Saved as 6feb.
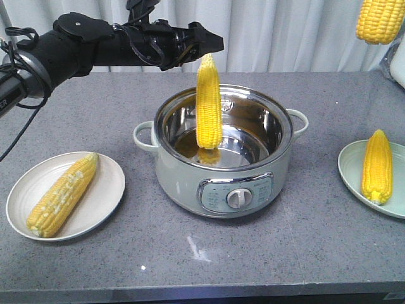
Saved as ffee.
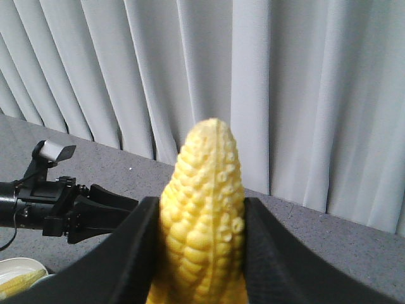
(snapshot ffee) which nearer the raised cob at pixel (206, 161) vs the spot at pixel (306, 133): The raised cob at pixel (206, 161).
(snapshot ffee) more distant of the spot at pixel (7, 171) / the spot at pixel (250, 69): The spot at pixel (7, 171).
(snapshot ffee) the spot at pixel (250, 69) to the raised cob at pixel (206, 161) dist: 48.5 centimetres.
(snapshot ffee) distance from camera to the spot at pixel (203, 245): 10.6 centimetres.
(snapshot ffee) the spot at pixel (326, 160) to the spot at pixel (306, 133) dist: 6.3 centimetres.
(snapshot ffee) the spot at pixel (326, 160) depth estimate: 59.4 centimetres.
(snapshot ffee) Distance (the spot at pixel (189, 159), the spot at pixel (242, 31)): 47.3 centimetres.
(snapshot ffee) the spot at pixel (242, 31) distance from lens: 53.9 centimetres.
